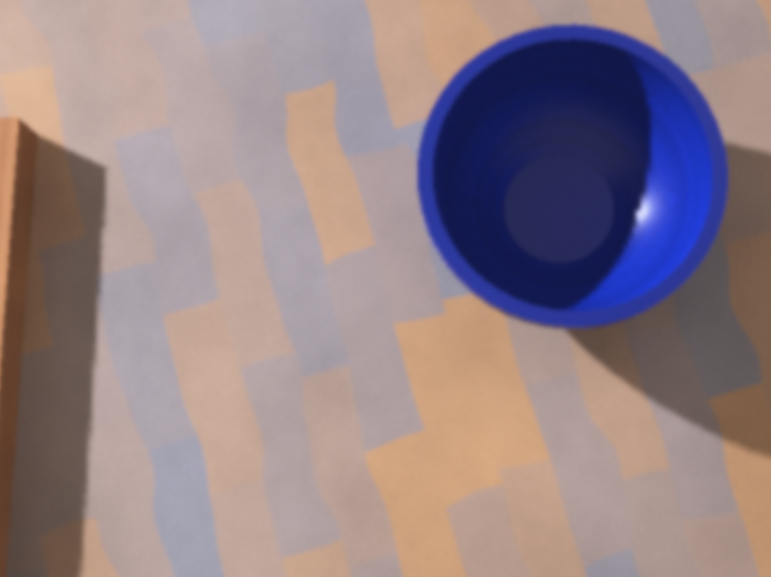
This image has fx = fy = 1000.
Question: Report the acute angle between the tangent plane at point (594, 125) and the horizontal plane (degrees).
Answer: 42°

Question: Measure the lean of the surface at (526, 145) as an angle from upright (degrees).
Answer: 54°

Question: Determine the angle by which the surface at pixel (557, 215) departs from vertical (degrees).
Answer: 90°

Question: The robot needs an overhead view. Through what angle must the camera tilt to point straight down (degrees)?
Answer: 12°

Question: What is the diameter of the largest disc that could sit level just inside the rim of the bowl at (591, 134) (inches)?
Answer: 3in

